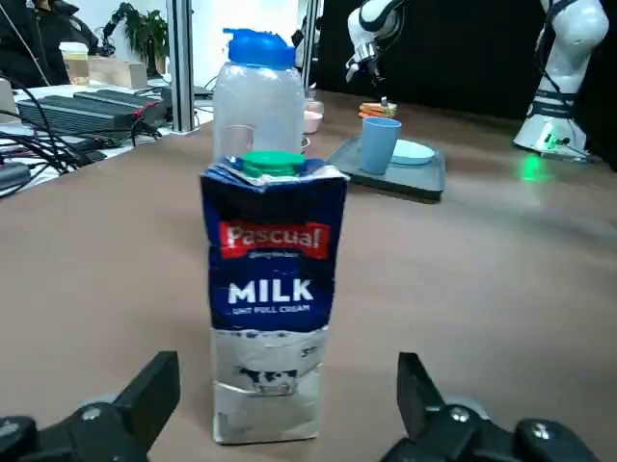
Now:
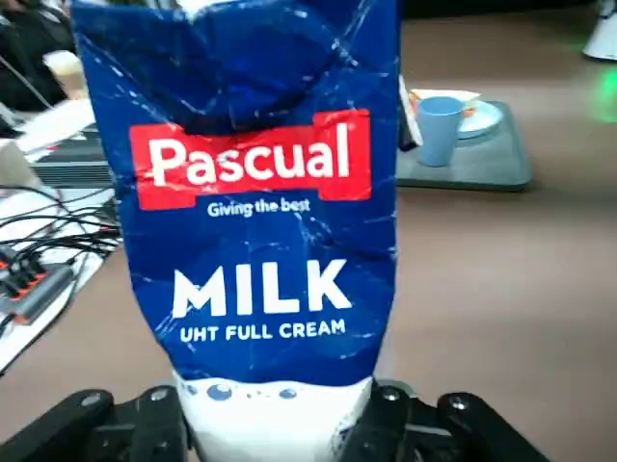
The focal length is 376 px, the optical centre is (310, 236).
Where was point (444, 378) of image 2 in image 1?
hidden
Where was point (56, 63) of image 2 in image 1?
[66, 49]
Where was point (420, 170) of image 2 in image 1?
[361, 173]
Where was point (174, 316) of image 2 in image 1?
moved
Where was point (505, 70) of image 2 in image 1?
[450, 138]
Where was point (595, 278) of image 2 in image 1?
[474, 251]
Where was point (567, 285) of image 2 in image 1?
[452, 251]
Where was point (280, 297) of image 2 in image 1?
moved
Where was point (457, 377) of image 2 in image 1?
[344, 284]
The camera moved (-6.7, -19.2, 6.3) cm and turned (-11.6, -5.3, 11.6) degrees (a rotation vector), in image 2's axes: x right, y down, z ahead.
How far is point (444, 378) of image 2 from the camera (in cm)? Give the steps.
Same point in image 1: hidden, so can't triangulate
Estimated depth ≈ 38.4 cm
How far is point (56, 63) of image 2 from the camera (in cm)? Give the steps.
Same point in image 1: (66, 49)
Lens distortion: small
With the camera's turn undone = (66, 49) rotated by (11.6, 5.3, -11.6) degrees = (47, 14)
Shift in y = 14 - 63 = -49 px
Pixels from centre = 14 - 236 = -222 px
Depth = (focal length · move down - pixels from centre · move ahead) / shift = (376 · (-19.2) - (-222) · 6.3) / (-49) = (-7219.2 - (-1398.6)) / (-49) = -5820.6 / (-49) = 118.8 cm
